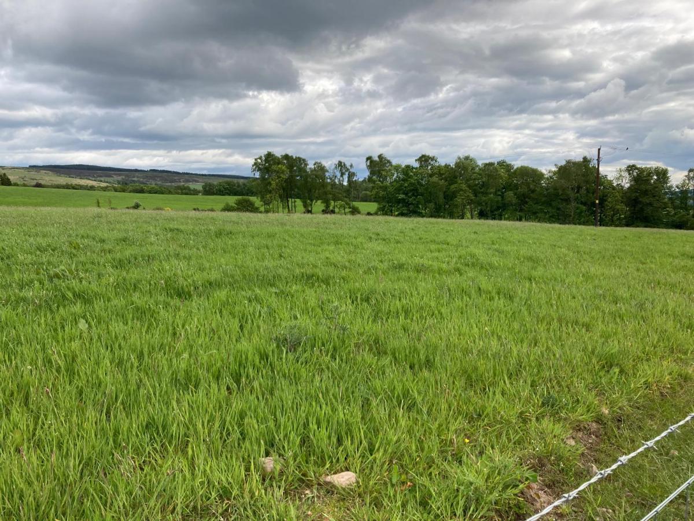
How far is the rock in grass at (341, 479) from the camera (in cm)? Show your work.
Endpoints: (323, 481), (356, 475)
True span ≈ 20.1 cm
Apparent span = √((356 − 323)² + (481 − 475)²) = 34 px
Focal length ≈ 350 px
Distance = focal length × true span ÷ apparent span = 350 × 20.1 ÷ 34 = 206.9 cm
